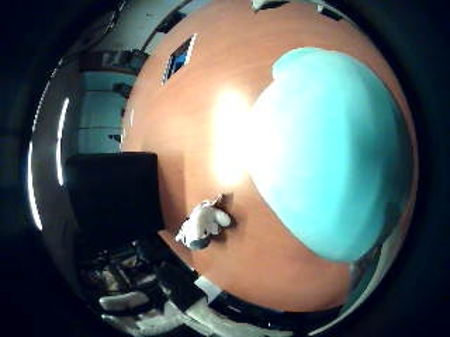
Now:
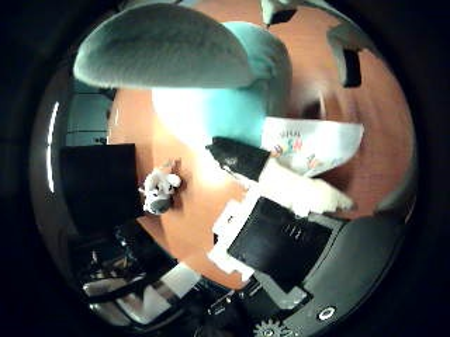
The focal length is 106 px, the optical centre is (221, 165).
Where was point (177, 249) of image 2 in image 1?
[206, 269]
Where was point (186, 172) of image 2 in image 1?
[238, 212]
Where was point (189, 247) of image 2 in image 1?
[222, 273]
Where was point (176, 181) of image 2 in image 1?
[225, 222]
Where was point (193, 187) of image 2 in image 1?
[245, 229]
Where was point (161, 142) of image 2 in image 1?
[196, 162]
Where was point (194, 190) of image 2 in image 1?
[246, 232]
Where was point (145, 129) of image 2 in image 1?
[173, 142]
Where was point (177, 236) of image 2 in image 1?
[209, 262]
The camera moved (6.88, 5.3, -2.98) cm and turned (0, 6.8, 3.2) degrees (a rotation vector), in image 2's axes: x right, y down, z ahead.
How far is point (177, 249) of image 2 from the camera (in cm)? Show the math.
Same point in image 1: (206, 269)
Lens distortion: too large to triangulate
Estimated depth ≈ 22.9 cm
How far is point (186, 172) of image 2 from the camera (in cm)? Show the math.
Same point in image 1: (238, 212)
Lens distortion: small
With the camera's turn undone = (238, 212) rotated by (0, -6.8, -3.2) degrees = (228, 211)
Parallax in x = 228 − 186 = 42 px
Pixels from centre = 228 − 221 = 7 px
Depth = (focal length × move right − pixels from centre × move ahead) / parallax = (106 × 6.88 − 7 × (-2.98)) / 42 = (729.28 − (-20.86)) / 42 = 750.14 / 42 = 17.9 cm
